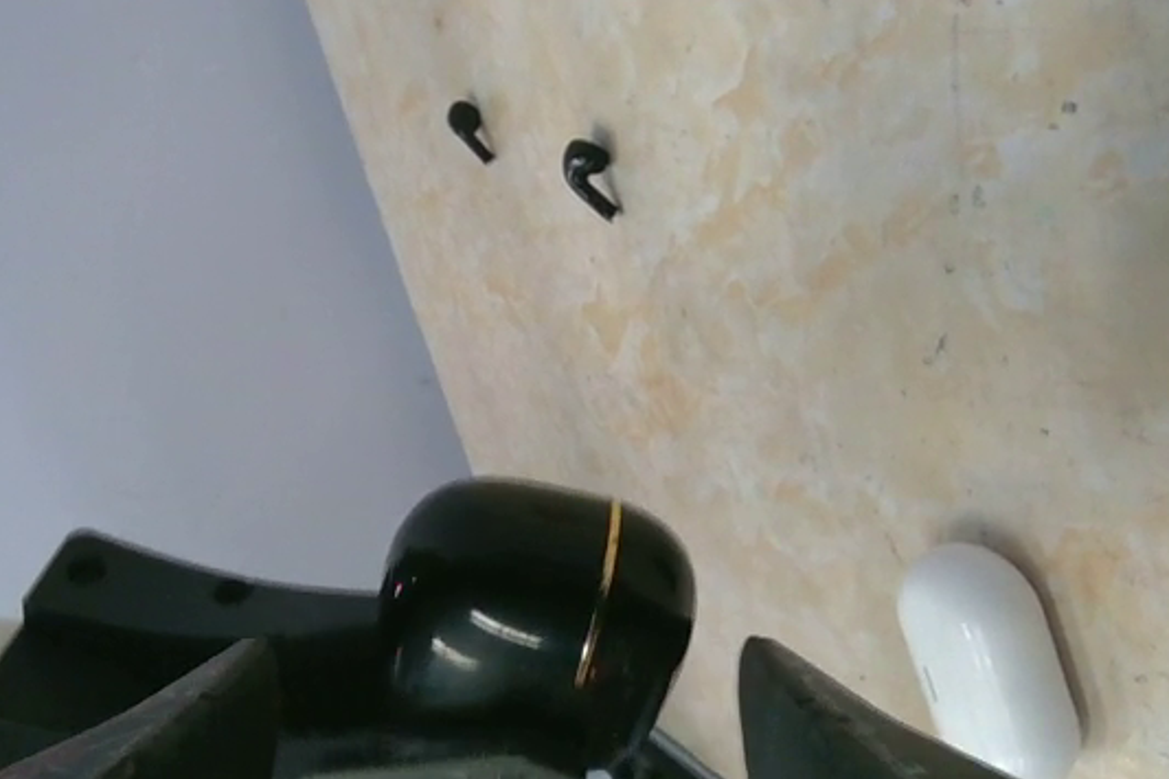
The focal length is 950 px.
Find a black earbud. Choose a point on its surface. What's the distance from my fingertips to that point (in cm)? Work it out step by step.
Where the fingertips would meet: at (510, 653), depth ≈ 14.9 cm
Black earbud: at (591, 159), depth ≈ 34.1 cm
Ahead = object depth - fingertip depth = 34.1 - 14.9 = 19.2 cm
Right of the fingertips ≈ 2.4 cm
Down from the fingertips ≈ -15.1 cm
Total distance = √(ahead² + right² + down²) = √(19.2² + 2.4² + (-15.1)²) = 24.5 cm
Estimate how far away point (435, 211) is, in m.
0.558
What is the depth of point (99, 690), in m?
0.189
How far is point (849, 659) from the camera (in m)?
0.330
